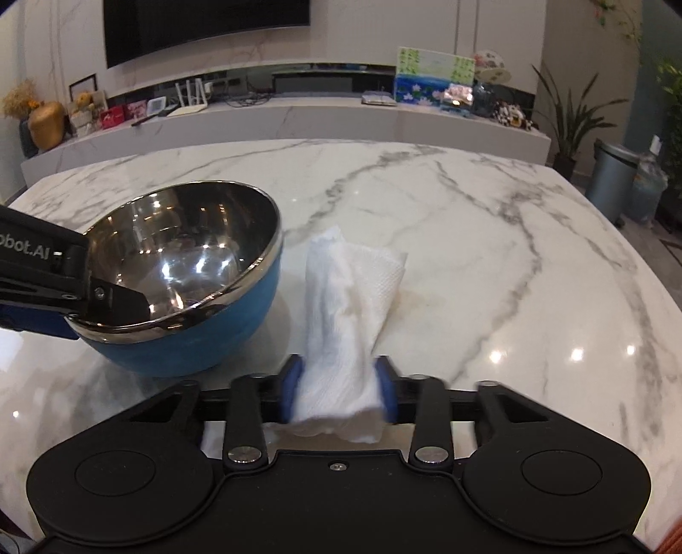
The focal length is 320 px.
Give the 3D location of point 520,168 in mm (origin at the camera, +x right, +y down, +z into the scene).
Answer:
(309, -203, 453)

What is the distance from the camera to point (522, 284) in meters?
0.230

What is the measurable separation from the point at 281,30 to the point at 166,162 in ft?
4.122

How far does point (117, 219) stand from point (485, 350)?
0.821 feet

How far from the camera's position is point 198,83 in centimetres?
128.6

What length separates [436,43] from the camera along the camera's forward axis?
1.157 metres

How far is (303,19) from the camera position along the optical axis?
105.8cm

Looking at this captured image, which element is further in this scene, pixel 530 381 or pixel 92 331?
pixel 530 381

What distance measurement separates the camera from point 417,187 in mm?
352

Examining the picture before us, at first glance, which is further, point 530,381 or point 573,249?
point 573,249

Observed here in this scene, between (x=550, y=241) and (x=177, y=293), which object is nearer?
(x=177, y=293)

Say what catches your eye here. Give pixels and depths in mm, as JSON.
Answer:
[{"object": "crumpled white paper towel", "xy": [348, 315], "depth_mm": 149}, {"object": "white marble table", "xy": [489, 238], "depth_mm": 278}]

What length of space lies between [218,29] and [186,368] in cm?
166.4

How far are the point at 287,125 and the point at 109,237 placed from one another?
1.310 m

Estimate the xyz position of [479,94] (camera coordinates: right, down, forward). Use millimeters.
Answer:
(676, -929, 1228)

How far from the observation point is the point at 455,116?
1.207 m

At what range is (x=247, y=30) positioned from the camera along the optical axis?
1.086 m

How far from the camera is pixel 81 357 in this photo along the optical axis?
0.539 feet
